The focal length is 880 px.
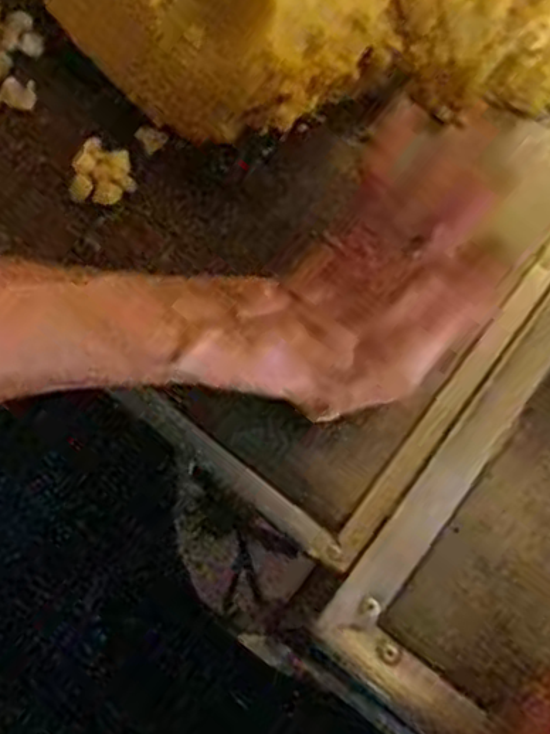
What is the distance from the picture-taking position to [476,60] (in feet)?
1.678

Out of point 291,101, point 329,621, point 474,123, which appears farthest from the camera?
point 474,123

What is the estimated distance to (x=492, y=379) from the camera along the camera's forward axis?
1.560ft

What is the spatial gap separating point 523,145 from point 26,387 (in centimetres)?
32.2

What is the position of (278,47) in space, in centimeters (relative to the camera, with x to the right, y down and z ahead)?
(0.1, -16.3, 44.4)

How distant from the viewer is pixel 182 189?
1.614ft

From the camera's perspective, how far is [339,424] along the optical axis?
1.492 ft

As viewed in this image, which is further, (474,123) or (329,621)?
(474,123)

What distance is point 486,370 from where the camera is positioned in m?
0.477

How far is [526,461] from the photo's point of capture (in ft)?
1.527

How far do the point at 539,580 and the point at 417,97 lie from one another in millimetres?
269

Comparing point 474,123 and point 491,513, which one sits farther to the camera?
point 474,123

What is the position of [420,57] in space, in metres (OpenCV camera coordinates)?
(0.080, -0.175, 0.502)

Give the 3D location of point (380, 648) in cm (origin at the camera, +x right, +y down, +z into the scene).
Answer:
(4.7, 13.0, 42.3)

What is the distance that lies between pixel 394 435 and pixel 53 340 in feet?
0.592

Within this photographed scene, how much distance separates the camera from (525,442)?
468 millimetres

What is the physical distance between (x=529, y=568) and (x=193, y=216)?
0.250m

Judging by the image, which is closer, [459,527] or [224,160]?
[459,527]

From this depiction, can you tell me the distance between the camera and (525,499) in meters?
0.458

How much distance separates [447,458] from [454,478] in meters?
0.010

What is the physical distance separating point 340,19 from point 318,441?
22.2cm

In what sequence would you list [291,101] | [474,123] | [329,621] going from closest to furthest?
[329,621] → [291,101] → [474,123]

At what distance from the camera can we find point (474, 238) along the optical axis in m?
0.501
